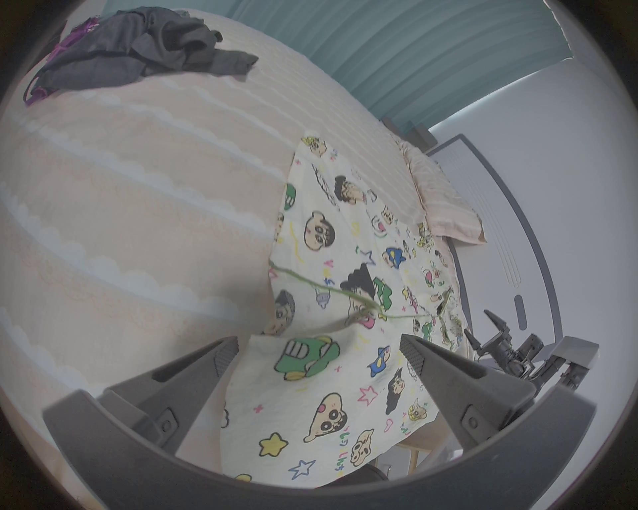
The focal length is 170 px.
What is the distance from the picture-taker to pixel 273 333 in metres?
0.11

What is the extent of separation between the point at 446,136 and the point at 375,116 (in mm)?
626

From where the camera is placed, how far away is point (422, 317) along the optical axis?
11.25 inches

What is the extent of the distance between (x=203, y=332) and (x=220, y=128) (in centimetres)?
20.3

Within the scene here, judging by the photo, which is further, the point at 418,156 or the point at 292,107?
the point at 418,156

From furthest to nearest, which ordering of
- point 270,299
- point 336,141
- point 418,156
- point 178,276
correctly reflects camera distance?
1. point 418,156
2. point 336,141
3. point 270,299
4. point 178,276

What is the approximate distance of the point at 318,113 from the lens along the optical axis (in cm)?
32.7

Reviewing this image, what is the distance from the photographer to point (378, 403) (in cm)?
15.6

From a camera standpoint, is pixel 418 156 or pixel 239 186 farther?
pixel 418 156

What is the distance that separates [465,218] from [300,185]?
33.05 inches

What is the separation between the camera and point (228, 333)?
0.10m

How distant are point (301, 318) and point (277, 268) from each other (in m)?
0.05

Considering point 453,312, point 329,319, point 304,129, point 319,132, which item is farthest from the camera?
point 453,312

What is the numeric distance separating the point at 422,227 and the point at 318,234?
0.39m

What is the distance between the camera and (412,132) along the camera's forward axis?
49.22 inches

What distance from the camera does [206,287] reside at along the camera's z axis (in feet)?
0.35

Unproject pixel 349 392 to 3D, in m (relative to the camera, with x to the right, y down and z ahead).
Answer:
(0.031, 0.133, 0.137)

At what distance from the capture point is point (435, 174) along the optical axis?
0.80 metres

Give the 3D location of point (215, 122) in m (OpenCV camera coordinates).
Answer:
(-0.117, -0.152, 0.148)

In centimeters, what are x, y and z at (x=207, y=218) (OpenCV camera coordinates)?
(-8.7, -2.8, 12.0)

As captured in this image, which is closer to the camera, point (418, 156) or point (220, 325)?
point (220, 325)

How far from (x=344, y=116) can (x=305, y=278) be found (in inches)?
21.80

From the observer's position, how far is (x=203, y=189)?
123 mm
